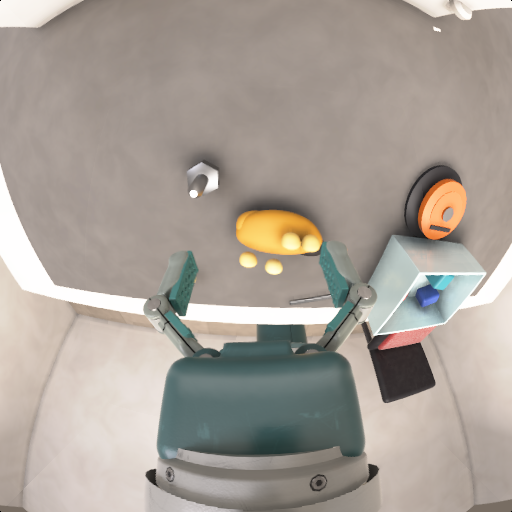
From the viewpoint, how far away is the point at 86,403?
118.0cm

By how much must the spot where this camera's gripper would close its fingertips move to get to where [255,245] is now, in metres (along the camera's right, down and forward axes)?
(-0.001, -0.013, 0.161)

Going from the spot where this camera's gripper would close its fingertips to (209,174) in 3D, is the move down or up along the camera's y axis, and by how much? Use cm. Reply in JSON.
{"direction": "up", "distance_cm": 9.1}

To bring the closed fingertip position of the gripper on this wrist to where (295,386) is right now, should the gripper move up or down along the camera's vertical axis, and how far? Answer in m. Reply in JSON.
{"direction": "down", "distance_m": 0.034}

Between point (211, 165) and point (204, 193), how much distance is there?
0.113 ft

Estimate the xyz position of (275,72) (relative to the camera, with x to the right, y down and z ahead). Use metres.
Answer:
(0.021, -0.200, 0.177)

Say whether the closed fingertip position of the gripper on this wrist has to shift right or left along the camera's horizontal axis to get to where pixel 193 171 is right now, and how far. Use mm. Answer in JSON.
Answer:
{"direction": "left", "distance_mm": 71}

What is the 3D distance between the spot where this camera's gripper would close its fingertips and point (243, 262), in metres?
0.165

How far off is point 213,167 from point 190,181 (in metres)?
0.031

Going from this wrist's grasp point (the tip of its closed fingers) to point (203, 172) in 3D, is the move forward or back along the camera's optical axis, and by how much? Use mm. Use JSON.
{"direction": "forward", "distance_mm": 107}

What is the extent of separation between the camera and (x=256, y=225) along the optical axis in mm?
266

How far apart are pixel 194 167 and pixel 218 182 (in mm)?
34

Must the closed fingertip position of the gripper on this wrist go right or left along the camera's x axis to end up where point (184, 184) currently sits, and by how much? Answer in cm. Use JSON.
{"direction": "left", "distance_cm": 9.4}

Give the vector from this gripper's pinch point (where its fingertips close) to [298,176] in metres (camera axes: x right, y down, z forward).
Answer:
(0.053, -0.100, 0.140)

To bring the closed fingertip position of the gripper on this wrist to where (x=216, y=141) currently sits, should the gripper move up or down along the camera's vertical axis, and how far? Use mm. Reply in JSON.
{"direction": "up", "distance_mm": 135}

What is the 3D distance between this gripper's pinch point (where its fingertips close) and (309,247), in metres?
0.148

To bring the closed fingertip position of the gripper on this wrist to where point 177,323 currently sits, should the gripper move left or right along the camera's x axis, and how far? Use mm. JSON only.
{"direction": "left", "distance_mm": 32}

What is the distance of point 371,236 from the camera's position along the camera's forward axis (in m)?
0.318

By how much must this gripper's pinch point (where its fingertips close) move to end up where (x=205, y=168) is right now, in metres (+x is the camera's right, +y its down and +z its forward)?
(-0.057, -0.097, 0.105)

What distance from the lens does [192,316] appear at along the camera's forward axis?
0.476 metres
